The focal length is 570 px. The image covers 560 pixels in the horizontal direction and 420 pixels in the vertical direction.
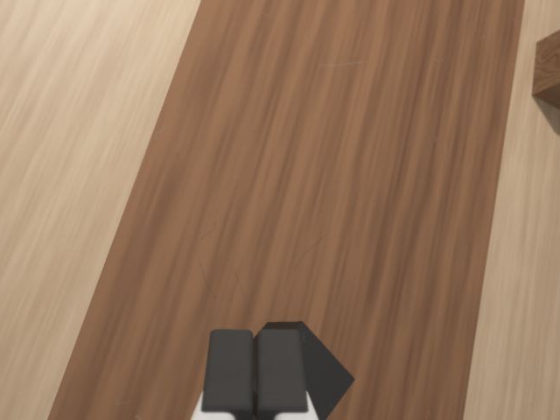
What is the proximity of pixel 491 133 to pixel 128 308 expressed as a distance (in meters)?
0.246

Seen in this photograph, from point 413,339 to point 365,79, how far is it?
145mm

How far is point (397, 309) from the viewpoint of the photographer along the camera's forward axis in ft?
0.996

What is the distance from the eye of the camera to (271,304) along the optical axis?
0.272m

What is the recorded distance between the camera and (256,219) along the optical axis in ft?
0.908

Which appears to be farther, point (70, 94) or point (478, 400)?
point (478, 400)

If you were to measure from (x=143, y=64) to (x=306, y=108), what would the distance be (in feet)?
0.286

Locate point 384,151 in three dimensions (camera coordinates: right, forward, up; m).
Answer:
(0.058, 0.319, 0.032)

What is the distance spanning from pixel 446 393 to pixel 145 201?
0.188 m

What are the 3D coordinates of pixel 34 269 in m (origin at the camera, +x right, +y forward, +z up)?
(-0.101, 0.230, -0.025)

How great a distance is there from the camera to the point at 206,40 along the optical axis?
0.283m

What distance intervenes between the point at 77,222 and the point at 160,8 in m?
0.114

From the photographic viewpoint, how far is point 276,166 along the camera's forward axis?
11.31 inches

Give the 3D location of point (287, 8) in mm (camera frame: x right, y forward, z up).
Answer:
(4, 308, 109)

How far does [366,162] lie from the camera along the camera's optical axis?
0.312 m

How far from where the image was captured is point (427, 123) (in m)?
0.337

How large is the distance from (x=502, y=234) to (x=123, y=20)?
9.74 inches

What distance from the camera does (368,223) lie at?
0.306 metres

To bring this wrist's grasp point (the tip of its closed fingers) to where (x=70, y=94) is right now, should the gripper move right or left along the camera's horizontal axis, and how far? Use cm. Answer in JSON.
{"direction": "left", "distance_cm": 8.7}

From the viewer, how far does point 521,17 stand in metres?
0.393

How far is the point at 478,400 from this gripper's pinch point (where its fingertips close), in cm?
22.7
